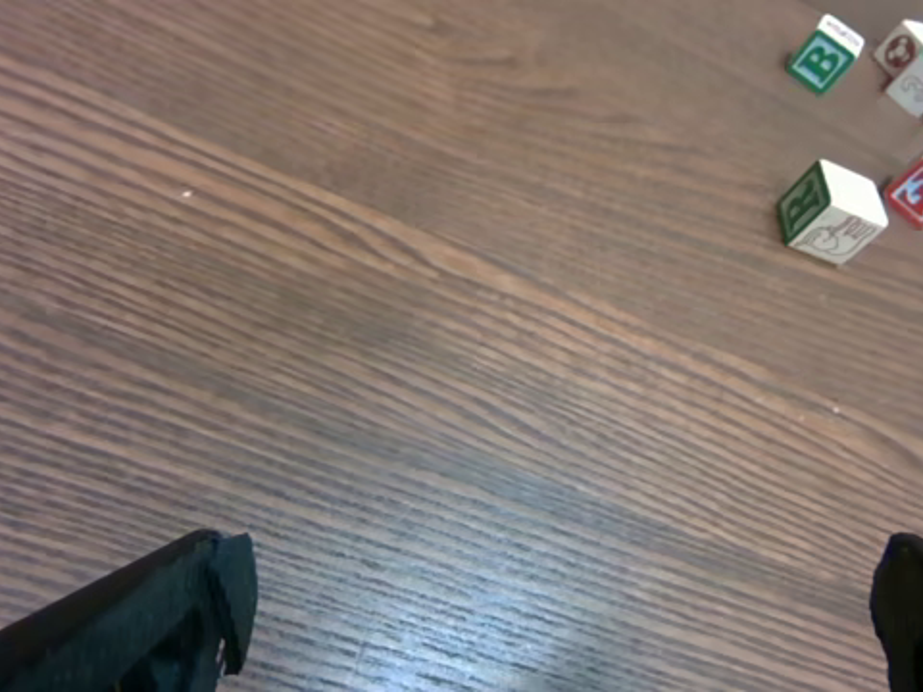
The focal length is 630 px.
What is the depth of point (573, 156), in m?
0.26
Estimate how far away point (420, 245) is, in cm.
20.1
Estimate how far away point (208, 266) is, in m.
0.17
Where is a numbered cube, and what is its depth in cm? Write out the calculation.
Location: (831, 210)
Endpoints: (800, 249), (865, 179)
Size in pixels = sqrt((865 - 800)^2 + (249 - 179)^2) = 96 px
Physical size: about 4.2 cm
Distance = focal length * physical size / size in pixels = 630 * 4.2 / 96 = 27.6 cm
